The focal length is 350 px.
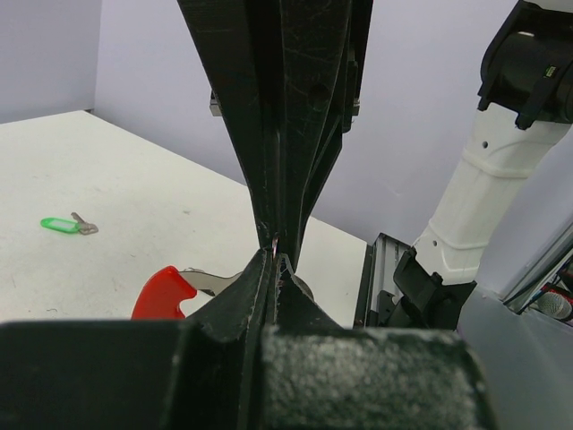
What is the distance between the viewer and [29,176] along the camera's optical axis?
0.534 metres

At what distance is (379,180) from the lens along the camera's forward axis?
0.725 meters

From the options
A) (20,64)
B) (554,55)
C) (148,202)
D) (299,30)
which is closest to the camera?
(299,30)

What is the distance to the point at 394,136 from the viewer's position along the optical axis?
0.681 meters

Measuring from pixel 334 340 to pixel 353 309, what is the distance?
1.743 ft

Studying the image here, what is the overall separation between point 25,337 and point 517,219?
30.95 inches

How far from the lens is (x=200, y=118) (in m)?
0.778

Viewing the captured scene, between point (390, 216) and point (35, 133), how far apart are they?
2.328 ft

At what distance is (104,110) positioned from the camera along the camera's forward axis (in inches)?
33.14

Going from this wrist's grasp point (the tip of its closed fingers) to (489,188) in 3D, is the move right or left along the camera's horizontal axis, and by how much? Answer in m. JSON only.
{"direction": "right", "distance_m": 0.210}

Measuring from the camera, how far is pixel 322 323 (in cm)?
7.5

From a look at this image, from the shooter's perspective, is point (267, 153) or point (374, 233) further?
point (374, 233)

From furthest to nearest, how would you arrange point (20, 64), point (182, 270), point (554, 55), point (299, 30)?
1. point (20, 64)
2. point (182, 270)
3. point (554, 55)
4. point (299, 30)

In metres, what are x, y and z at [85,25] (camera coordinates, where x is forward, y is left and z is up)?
(0.721, 0.413, 0.401)

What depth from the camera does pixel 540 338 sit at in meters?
0.651

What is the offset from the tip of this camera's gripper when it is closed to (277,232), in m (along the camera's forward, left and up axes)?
(0.006, -0.002, 0.011)

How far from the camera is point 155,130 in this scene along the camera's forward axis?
82.2cm

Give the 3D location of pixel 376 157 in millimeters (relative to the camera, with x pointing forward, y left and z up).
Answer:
(706, -184, 124)

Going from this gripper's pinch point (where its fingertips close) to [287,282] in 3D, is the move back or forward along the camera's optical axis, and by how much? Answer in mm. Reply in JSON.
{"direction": "back", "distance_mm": 43}

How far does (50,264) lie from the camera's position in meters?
0.414

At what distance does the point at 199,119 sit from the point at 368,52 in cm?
38.0

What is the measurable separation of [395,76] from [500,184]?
368mm

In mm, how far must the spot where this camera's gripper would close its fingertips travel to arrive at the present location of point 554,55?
300

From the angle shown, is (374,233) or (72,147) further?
(374,233)

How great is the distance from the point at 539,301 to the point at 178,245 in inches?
29.13

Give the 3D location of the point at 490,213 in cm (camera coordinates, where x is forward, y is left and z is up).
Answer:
(36.4, -21.5, 0.6)
